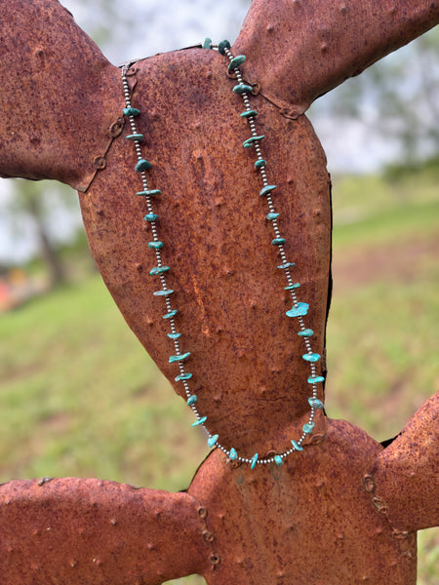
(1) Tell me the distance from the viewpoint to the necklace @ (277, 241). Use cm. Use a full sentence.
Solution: The distance between the lens and the necklace @ (277, 241) is 57.6 cm.
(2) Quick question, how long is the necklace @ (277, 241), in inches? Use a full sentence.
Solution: The overall length of the necklace @ (277, 241) works out to 11.8 in.
